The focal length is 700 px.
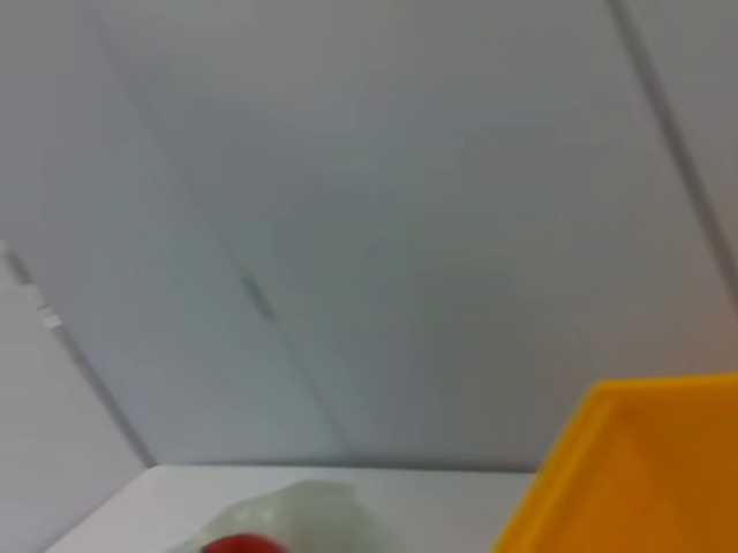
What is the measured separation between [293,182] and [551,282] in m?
0.21

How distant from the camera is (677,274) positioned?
0.40 metres

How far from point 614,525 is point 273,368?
412mm

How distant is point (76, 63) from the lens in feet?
2.03

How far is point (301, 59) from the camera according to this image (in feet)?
1.57

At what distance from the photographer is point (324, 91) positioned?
1.578ft

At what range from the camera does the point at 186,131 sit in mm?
584

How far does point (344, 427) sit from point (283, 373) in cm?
7.9

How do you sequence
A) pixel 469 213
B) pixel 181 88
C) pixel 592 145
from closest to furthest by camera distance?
pixel 592 145 < pixel 469 213 < pixel 181 88

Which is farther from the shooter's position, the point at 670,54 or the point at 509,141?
the point at 509,141

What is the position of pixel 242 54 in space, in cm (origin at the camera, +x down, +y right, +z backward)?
(-16.2, -9.7, -50.6)

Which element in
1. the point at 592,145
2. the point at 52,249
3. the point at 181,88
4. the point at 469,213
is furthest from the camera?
the point at 52,249

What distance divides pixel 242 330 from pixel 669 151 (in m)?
0.44

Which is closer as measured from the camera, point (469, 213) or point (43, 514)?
point (469, 213)

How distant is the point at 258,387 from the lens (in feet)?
2.35

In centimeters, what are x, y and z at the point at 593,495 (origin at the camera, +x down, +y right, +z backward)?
(10.1, 10.1, -32.7)

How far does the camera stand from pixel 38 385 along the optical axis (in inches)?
35.18

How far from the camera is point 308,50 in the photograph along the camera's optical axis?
1.544ft

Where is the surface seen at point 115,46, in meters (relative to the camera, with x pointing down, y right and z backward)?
(-0.191, -0.214, -0.580)

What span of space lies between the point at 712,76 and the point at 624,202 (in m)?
0.08

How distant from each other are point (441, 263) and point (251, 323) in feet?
0.80

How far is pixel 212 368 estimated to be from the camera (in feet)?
2.45

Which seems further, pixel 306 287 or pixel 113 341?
pixel 113 341
